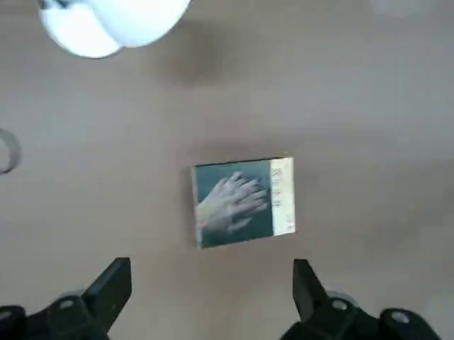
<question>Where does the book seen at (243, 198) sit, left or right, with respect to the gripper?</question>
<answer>Right.</answer>
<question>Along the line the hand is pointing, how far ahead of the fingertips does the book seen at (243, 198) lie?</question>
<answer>0.397 m.</answer>
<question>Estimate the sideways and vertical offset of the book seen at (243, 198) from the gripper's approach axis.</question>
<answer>Right by 0.032 m, down by 0.050 m.</answer>
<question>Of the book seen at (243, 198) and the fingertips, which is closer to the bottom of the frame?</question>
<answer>The fingertips.</answer>
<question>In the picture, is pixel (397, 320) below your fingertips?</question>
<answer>Yes.</answer>
